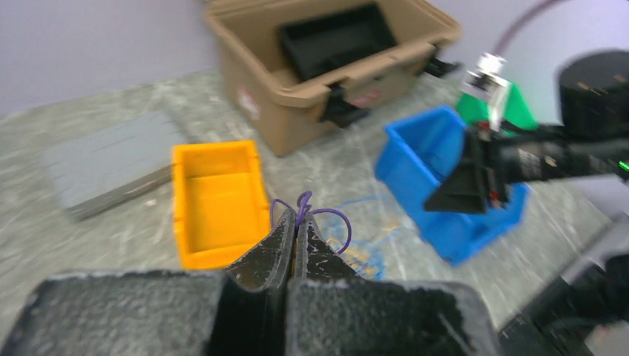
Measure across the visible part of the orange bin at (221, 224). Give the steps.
Physical size ≈ 12.2 cm
Edges: (174, 208), (267, 201)
Size in the image = sqrt((267 - 174)^2 + (208 - 201)^2) = 93 px
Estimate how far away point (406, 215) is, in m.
0.572
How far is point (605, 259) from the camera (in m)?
0.472
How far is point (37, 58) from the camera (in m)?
0.510
